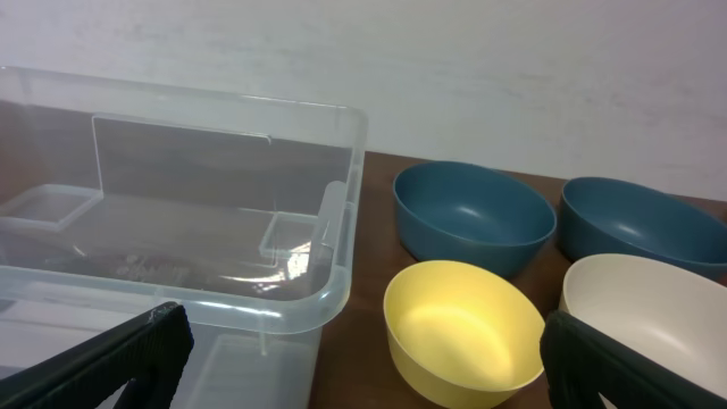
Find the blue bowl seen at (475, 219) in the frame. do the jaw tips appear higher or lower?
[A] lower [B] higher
[A]
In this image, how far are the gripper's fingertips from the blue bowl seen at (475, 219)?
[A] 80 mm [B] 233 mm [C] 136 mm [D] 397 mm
[D]
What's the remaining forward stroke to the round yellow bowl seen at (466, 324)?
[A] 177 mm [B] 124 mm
[A]
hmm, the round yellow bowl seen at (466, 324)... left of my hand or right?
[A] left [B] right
[B]
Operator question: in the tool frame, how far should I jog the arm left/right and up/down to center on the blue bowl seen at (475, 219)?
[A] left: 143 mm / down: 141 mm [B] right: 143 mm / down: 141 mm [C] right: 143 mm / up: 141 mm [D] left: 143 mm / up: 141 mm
[B]
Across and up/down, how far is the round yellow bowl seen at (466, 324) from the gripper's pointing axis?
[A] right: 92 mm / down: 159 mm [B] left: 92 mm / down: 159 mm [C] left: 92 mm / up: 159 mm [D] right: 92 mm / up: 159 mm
[A]
